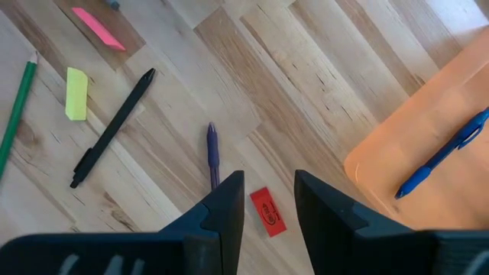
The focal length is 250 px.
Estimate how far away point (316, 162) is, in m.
0.27
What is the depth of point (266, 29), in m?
0.26
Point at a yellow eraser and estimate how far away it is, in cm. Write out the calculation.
Location: (77, 79)
Edge pixels: (75, 120), (77, 70)
Apparent size = √((77 − 75)² + (120 − 70)²) = 50 px
True size ≈ 4.9 cm
Depth = focal length × true size / apparent size = 250 × 4.9 / 50 = 24.5 cm
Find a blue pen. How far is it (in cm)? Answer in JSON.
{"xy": [471, 130], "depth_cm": 26.2}
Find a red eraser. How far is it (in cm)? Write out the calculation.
Location: (267, 209)
Edge pixels: (258, 191), (279, 233)
Apparent size = √((279 − 258)² + (233 − 191)²) = 47 px
True size ≈ 5.0 cm
Depth = focal length × true size / apparent size = 250 × 5.0 / 47 = 26.6 cm
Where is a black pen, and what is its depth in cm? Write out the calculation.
Location: (89, 160)
Edge pixels: (70, 186), (152, 68)
Apparent size = √((152 − 70)² + (186 − 68)²) = 144 px
True size ≈ 14.5 cm
Depth = focal length × true size / apparent size = 250 × 14.5 / 144 = 25.2 cm
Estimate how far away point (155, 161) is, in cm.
25.6
